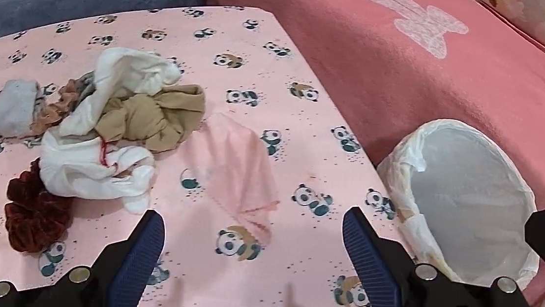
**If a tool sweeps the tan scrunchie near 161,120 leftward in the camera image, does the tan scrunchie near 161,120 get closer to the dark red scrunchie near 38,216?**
yes

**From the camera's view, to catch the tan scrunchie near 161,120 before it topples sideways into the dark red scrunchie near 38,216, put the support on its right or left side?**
left

